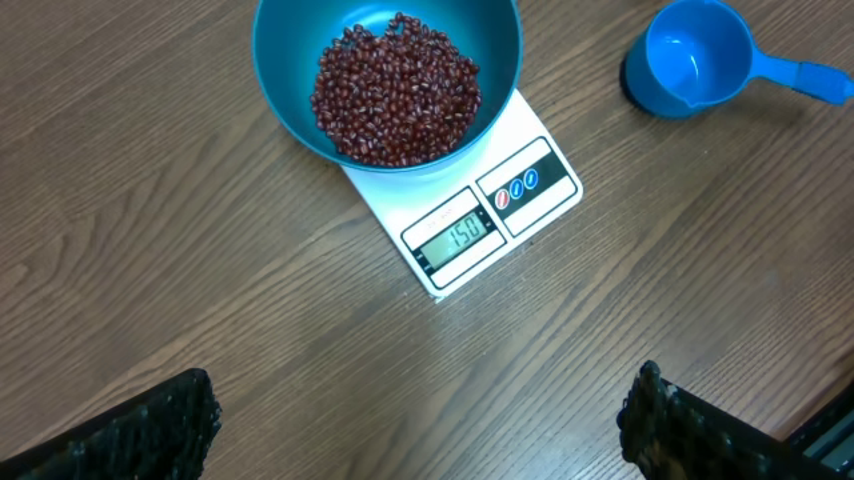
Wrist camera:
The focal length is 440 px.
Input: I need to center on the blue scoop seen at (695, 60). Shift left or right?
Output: right
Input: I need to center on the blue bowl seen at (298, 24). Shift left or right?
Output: left
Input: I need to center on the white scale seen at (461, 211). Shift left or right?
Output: right
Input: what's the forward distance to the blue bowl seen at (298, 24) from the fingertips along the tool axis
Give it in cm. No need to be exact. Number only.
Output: 27
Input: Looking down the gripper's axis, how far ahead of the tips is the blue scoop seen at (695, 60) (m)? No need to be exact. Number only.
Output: 0.34
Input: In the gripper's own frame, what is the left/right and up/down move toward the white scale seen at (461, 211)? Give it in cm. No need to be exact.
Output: right 3, then down 6
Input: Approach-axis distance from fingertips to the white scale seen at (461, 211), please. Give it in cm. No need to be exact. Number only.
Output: 25
